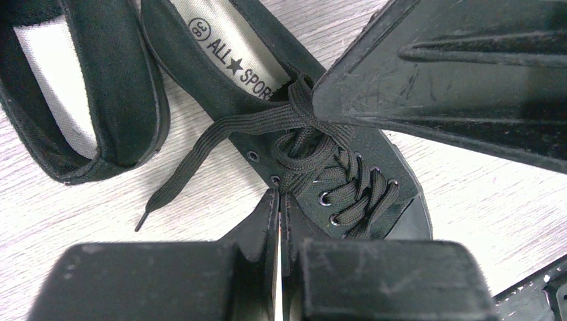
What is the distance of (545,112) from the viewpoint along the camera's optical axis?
0.07 meters

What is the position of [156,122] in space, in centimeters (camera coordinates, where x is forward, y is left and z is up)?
(15.9, 7.0, 2.1)

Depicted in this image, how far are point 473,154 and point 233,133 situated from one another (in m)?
0.21

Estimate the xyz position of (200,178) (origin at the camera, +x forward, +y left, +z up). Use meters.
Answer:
(0.199, 0.057, -0.012)

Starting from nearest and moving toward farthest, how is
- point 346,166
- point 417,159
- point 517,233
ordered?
point 346,166
point 417,159
point 517,233

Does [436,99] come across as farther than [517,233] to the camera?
No

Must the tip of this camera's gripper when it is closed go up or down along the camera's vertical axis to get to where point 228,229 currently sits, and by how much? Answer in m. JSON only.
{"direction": "down", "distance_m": 0.031}

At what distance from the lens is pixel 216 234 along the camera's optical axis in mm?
207

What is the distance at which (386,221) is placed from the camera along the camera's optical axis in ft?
0.61

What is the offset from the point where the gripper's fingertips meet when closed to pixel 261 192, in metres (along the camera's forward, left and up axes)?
(0.061, 0.013, -0.005)

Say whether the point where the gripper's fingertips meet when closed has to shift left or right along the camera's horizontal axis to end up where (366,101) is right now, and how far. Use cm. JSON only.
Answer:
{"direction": "right", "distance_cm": 2.9}

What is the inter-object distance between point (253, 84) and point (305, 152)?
49mm

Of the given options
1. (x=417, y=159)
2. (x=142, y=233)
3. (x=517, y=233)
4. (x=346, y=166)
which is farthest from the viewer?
(x=517, y=233)

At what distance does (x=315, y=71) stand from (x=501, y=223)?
236mm

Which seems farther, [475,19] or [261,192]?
[261,192]

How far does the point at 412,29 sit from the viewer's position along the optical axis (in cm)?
7.2

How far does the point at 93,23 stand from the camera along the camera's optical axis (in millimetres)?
134

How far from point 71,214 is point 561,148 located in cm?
23.6

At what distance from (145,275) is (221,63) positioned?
142mm

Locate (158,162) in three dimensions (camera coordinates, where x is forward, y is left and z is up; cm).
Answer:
(19.1, 8.3, -0.1)

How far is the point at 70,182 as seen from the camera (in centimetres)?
11.5

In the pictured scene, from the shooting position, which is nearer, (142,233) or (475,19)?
(475,19)

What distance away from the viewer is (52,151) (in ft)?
0.40

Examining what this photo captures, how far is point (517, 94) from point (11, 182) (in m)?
0.25

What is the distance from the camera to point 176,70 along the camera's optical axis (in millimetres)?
144

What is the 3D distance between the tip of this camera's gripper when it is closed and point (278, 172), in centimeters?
1.2

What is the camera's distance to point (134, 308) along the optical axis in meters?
0.03
